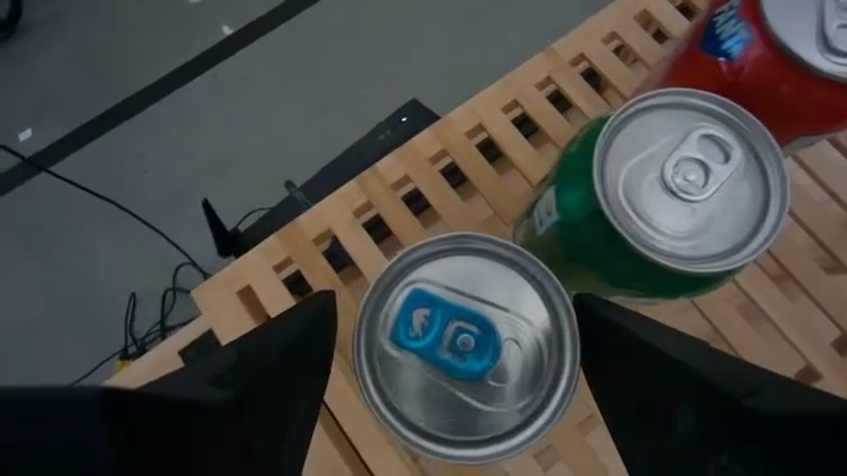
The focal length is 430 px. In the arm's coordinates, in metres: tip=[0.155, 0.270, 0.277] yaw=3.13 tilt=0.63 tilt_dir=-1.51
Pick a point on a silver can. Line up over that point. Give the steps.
Silver can: pixel (466, 347)
Spot straight below the gripper: (465, 316)
Error right in the picture ≈ -0.001 m
Error up in the picture ≈ -0.008 m
Picture right, in the arm's axes = (cos(yaw), sin(yaw)) = (cos(3.13), sin(3.13)) = (-1.000, 0.012)
Picture up, in the arm's axes = (-sin(yaw), cos(yaw)) = (-0.012, -1.000)
Move = error right * picture right + error up * picture up = -0.001 * (-1.000, 0.012) + (-0.008) * (-0.012, -1.000) = (0.001, 0.008) m
New position = tip + move = (0.155, 0.270) + (0.001, 0.008) = (0.156, 0.278) m
Distance to move = sqrt(0.001^2 + 0.008^2) = 0.008 m
Already lined up (within 0.02 m)? 0.008 < 0.02, so yes
